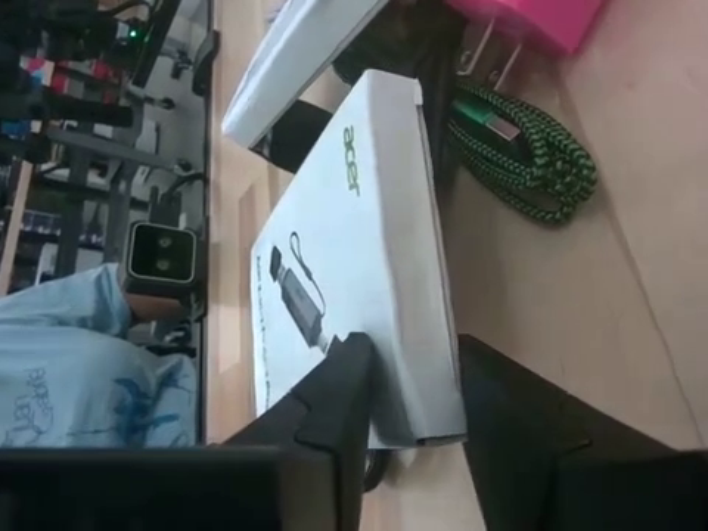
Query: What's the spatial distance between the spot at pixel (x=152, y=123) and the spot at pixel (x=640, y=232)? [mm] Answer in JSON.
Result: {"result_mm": 4167}
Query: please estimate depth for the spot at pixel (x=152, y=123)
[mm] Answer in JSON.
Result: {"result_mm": 3780}
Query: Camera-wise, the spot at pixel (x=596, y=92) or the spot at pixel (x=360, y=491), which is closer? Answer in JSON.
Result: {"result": "spot at pixel (x=360, y=491)"}
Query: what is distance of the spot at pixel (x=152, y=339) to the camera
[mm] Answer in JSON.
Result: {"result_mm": 794}
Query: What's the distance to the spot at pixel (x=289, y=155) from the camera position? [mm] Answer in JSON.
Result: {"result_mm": 210}
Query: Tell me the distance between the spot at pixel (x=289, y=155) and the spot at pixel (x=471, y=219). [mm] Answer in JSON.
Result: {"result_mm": 92}
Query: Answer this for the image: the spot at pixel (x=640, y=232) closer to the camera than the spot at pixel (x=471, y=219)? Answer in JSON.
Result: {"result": true}
